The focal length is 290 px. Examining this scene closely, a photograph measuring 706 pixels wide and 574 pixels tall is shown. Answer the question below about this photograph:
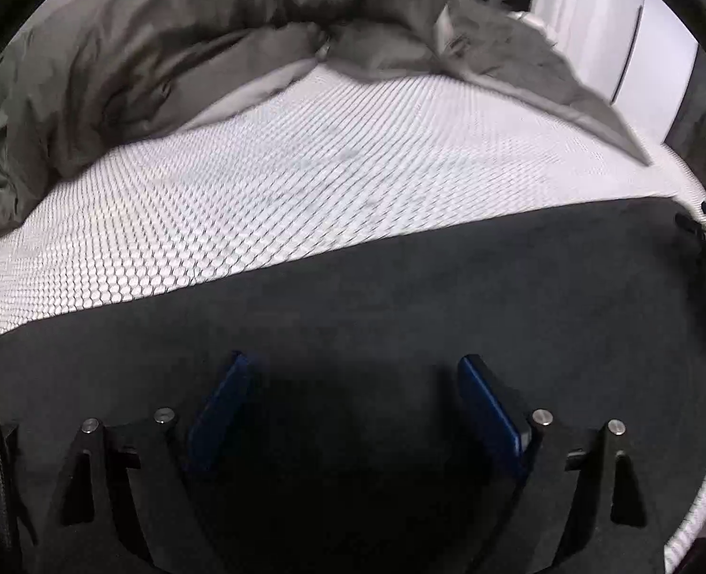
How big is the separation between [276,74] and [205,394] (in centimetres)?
49.2

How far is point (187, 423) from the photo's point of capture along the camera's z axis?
6.7 centimetres

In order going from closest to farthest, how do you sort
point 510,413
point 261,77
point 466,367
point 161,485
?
point 161,485 → point 510,413 → point 466,367 → point 261,77

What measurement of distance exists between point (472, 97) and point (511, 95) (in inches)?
3.09

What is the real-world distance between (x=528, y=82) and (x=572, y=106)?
0.337ft

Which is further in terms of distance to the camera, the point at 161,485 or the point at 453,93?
the point at 453,93

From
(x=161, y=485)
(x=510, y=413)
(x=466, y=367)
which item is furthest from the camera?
(x=466, y=367)

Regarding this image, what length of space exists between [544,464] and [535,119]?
53.3 centimetres

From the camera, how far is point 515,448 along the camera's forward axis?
2.44 inches

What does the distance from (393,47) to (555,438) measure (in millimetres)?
572

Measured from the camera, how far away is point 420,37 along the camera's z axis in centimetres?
37.7

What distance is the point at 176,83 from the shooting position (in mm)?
295

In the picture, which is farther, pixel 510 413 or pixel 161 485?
pixel 510 413

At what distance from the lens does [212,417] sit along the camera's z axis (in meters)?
0.078

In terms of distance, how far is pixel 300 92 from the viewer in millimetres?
397

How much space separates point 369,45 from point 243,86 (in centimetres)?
23.7

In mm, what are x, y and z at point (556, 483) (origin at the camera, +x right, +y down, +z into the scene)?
(47, 47, 44)

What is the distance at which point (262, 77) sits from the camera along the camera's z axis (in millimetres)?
366

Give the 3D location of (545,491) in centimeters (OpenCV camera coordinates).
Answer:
(4.3, 4.7, 4.3)

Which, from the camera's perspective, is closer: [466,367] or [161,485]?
[161,485]

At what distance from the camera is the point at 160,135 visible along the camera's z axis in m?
0.329

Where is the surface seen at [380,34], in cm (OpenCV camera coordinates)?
(4.9, -46.1, 38.6)

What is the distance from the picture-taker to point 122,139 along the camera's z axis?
30.5 centimetres
